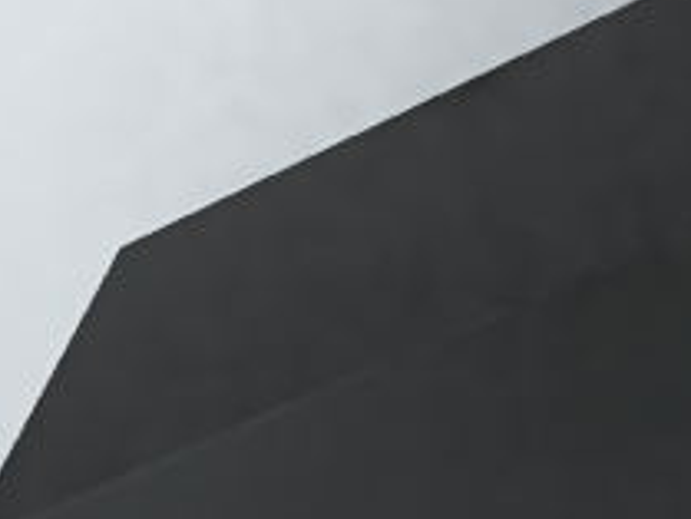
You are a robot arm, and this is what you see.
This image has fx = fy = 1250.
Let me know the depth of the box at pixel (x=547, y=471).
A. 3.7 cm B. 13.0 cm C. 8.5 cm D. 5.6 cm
B. 13.0 cm
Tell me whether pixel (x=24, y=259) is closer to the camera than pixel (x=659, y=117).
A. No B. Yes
A. No
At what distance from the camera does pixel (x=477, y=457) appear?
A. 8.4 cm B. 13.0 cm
B. 13.0 cm
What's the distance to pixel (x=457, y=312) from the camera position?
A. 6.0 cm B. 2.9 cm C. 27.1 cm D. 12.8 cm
D. 12.8 cm
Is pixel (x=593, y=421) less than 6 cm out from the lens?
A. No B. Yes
A. No
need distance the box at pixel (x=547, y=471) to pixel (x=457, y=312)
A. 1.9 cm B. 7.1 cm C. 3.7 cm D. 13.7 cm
A. 1.9 cm
